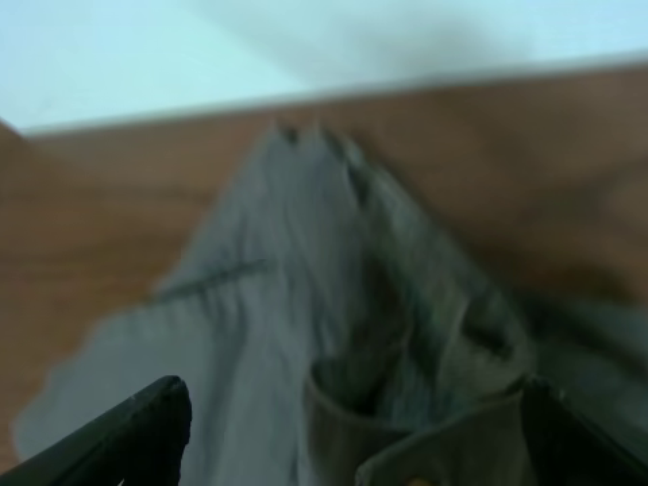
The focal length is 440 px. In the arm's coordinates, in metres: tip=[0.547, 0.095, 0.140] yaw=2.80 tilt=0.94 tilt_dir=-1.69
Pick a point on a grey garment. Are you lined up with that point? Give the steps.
Grey garment: pixel (304, 309)
Going straight down, the gripper lands at: (437, 431)
Error right in the image ≈ -0.074 m
Error up in the image ≈ 0.068 m
Image right, in the arm's axes = (cos(yaw), sin(yaw)) = (cos(2.80), sin(2.80)) = (-0.942, 0.335)
Image up, in the arm's axes = (-sin(yaw), cos(yaw)) = (-0.335, -0.942)
Move = error right × image right + error up × image up = -0.074 × (-0.942, 0.335) + 0.068 × (-0.335, -0.942) = (0.047, -0.089) m
Goal = tip + move = (0.547, 0.095) + (0.047, -0.089) = (0.594, 0.006) m
Distance to move = √(0.047² + (-0.089)²) = 0.101 m
Lined up (within 0.02 m)? 0.101 ≥ 0.02, so no
